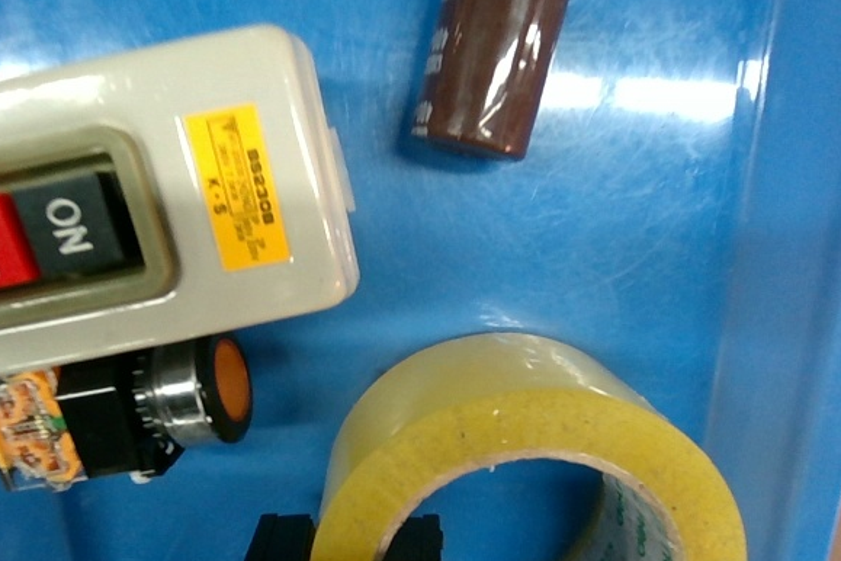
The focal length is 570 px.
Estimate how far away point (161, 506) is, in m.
0.19
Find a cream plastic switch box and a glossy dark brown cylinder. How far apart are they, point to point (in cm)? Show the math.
Cream plastic switch box: at (147, 198), depth ≈ 10.8 cm
Glossy dark brown cylinder: at (491, 50), depth ≈ 12.7 cm
Offset across the image ≈ 8.0 cm
Depth offset = 12.7 − 10.8 = 1.9 cm
Straight-line distance = √(offset across the image² + depth offset²) = √(8.0² + 1.9²) = 8.2 cm
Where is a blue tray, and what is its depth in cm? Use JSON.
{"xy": [663, 236], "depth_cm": 16.4}
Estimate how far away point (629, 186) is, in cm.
16.0
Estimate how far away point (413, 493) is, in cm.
12.1
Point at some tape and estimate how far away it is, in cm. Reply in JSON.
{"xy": [482, 401], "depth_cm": 11.6}
